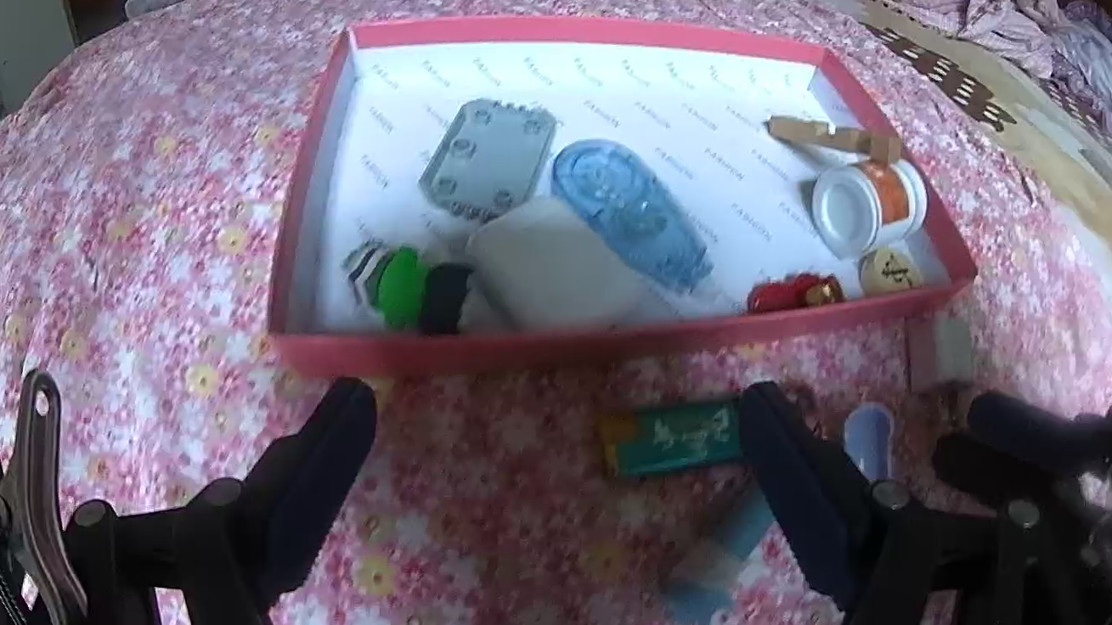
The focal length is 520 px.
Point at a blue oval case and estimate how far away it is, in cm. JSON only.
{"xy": [627, 212], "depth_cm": 20.1}
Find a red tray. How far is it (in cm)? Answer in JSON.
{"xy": [576, 340], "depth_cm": 14.9}
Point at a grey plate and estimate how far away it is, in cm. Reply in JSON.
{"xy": [487, 161], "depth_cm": 21.5}
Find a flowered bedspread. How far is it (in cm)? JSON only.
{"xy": [151, 259], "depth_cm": 17.8}
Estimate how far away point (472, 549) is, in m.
0.133
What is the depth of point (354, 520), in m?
0.134
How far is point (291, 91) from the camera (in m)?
0.249
